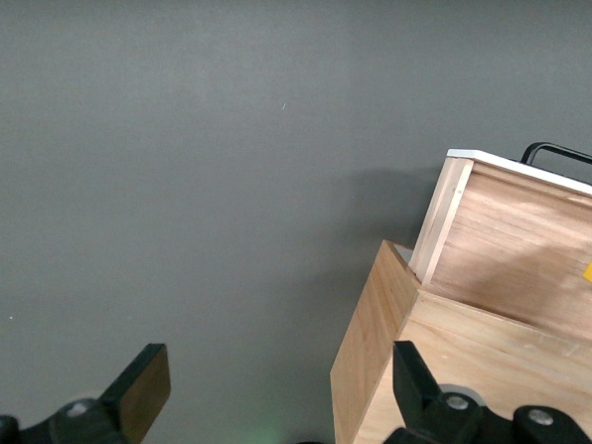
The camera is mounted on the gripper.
**Find the distance between the spot at (377, 118) and the camera. In cm, please. Format: JSON**
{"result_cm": 56.4}

**Find the distance between the spot at (167, 93) and the camera. In cm, please. Format: JSON**
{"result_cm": 56.8}

**Find the distance between the spot at (400, 396) and the camera. In cm, please. Format: JSON**
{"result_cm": 13.7}

**Find the distance between the spot at (497, 337) and the camera. In cm, please. Format: JSON**
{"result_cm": 41.1}

**Find the distance between the spot at (539, 229) and the camera. In cm, please. Format: JSON**
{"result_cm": 47.2}

**Find the distance between the spot at (365, 362) and the camera. In cm, please. Format: JSON**
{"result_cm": 50.1}

**depth of the spot at (376, 431)
In cm, please. Format: JSON**
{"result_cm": 44.6}

**Estimate how far the spot at (497, 337) lies from the spot at (377, 118) in the physical scene. In cm, please. Format: JSON**
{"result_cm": 33.3}

